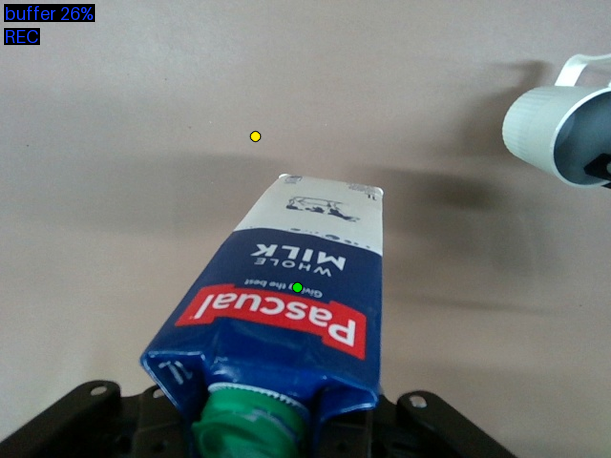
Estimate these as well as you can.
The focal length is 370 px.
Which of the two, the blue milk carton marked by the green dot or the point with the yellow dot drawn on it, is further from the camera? the point with the yellow dot drawn on it
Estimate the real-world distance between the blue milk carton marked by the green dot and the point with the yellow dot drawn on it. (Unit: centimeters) 35.4 cm
